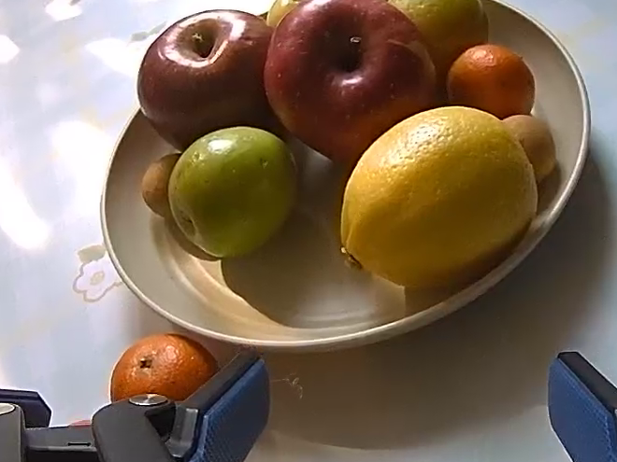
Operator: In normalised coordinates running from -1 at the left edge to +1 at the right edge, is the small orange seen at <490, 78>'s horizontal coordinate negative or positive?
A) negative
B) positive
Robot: B)
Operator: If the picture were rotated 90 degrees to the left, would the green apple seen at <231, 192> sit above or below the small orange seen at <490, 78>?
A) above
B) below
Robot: B)
